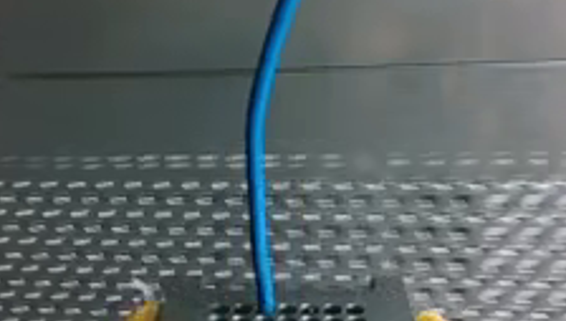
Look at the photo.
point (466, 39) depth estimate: 439 mm.
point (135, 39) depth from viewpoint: 479 mm.
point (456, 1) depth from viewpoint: 436 mm.
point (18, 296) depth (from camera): 532 mm.
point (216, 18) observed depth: 466 mm.
